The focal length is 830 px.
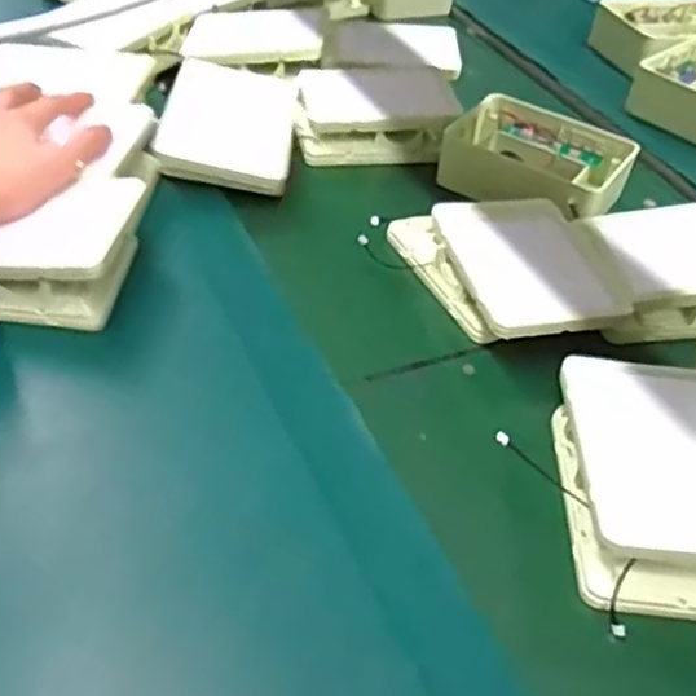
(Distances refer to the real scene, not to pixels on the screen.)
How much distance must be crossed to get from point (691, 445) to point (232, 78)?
477mm

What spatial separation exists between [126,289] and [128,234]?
5.2 centimetres

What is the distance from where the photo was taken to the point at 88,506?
0.446 m

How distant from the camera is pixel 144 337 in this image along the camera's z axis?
53.7cm

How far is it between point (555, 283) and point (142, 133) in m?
0.312

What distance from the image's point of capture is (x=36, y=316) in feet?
1.702

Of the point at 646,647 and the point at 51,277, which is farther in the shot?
the point at 51,277

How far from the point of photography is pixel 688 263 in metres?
0.593

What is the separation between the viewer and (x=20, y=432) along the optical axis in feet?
1.535

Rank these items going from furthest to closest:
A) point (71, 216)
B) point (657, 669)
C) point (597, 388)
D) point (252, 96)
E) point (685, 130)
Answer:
point (685, 130) → point (252, 96) → point (71, 216) → point (597, 388) → point (657, 669)

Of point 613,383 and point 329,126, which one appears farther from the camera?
point 329,126

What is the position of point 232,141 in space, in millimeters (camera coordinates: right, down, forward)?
(-93, -165, 664)

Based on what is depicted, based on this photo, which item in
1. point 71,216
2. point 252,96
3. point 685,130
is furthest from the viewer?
point 685,130

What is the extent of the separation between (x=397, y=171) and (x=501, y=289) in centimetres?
22.6

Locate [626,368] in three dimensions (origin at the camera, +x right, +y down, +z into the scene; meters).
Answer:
(0.168, 0.012, 0.509)

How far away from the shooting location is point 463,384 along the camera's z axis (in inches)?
21.56

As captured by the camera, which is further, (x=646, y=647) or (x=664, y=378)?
(x=664, y=378)

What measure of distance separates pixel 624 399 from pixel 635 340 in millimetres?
123

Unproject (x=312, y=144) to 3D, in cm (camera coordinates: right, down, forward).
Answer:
(-3.1, -17.7, 72.1)

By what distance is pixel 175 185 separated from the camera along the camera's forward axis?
2.159ft

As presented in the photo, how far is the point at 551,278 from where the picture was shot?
568mm

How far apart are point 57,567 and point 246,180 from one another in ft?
1.134

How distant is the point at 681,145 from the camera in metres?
0.807
